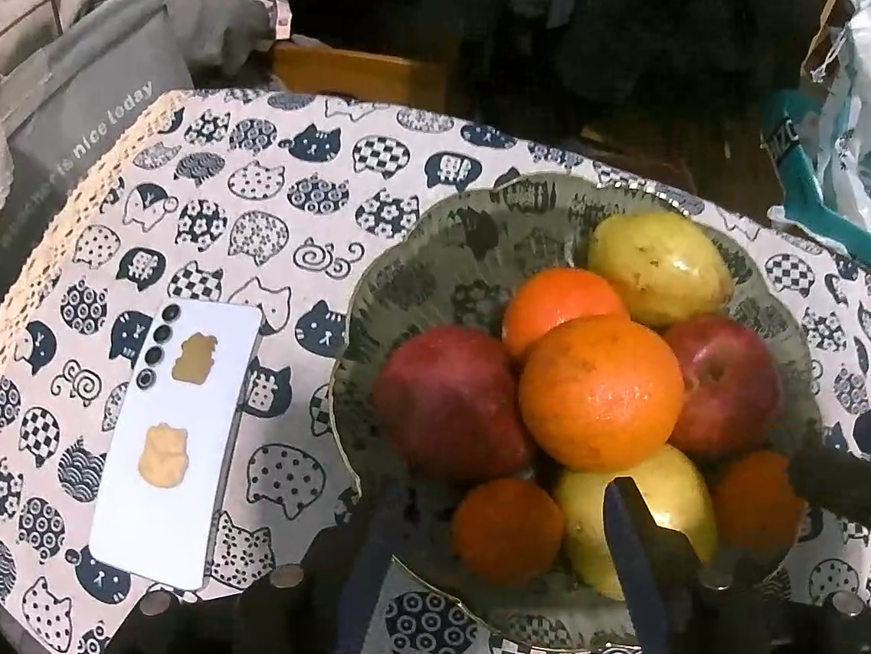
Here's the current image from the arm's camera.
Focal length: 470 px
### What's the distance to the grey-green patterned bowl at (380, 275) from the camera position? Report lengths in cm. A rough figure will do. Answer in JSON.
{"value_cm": 23}

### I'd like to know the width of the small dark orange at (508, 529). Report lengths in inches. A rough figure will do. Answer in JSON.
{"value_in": 2}

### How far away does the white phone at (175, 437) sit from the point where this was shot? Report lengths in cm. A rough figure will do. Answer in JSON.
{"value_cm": 20}

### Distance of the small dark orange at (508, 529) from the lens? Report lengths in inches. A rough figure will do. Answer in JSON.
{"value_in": 7}

